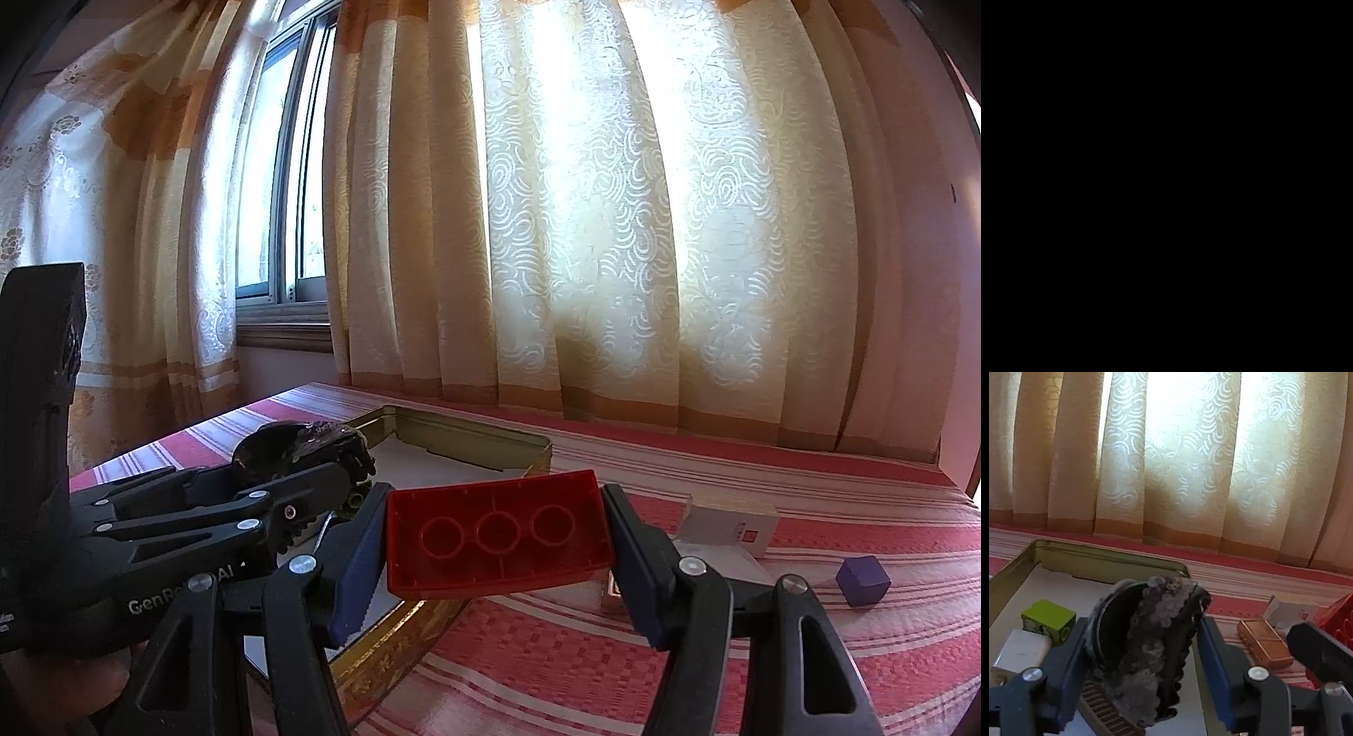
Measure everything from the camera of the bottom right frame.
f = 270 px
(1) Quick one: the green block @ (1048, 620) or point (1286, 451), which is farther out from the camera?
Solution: Point (1286, 451)
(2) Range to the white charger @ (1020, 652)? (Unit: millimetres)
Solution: Roughly 165 mm
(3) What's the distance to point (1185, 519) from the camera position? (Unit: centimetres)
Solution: Roughly 51.3 cm
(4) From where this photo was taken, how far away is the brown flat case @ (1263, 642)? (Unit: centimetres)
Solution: Roughly 27.0 cm
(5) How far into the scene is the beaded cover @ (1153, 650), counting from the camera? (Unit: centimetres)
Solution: Roughly 10.2 cm
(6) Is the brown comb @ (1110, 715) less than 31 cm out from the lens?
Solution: Yes
